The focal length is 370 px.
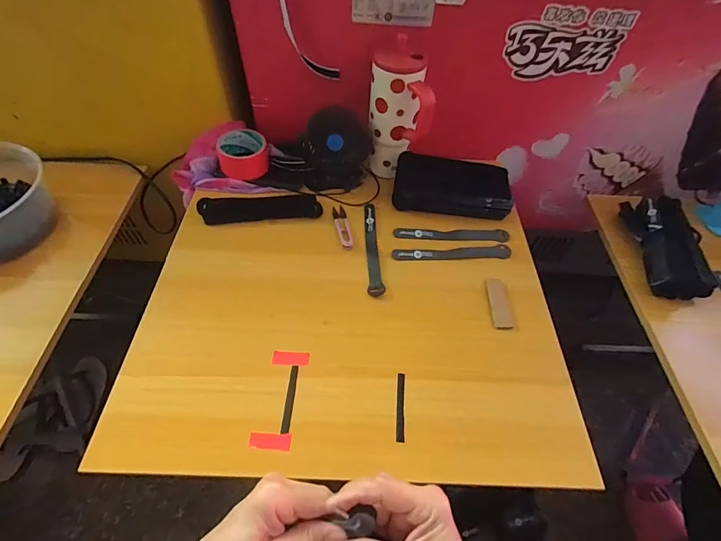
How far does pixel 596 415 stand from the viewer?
3.406ft

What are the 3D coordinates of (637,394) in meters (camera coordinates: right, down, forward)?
(0.685, 0.305, 0.920)

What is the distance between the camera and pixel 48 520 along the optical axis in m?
0.85

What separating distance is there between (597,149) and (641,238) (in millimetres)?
200

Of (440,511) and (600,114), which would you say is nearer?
(440,511)

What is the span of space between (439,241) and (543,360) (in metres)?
0.25

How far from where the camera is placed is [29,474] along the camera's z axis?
3.028ft

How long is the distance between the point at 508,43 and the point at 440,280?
1.299 ft

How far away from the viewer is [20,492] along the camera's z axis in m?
0.91

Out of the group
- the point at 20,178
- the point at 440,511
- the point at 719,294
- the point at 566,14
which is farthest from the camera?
the point at 20,178

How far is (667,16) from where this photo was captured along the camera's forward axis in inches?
21.75

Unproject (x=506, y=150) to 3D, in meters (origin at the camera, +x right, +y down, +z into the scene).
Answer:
(0.301, -0.246, 0.765)

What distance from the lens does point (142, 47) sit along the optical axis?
0.69 m

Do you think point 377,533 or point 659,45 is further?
point 659,45

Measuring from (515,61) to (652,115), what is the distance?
0.960ft

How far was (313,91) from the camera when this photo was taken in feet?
2.25

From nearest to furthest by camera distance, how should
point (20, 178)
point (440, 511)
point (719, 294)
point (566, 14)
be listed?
point (440, 511)
point (566, 14)
point (719, 294)
point (20, 178)

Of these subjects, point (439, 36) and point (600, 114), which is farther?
point (600, 114)

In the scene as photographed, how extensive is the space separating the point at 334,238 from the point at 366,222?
0.228ft

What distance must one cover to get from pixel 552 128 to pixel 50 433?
1377 millimetres

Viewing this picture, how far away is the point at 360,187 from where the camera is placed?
717 millimetres

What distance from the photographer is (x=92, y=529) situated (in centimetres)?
82.9

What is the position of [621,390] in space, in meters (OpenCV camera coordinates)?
(0.683, 0.313, 0.974)
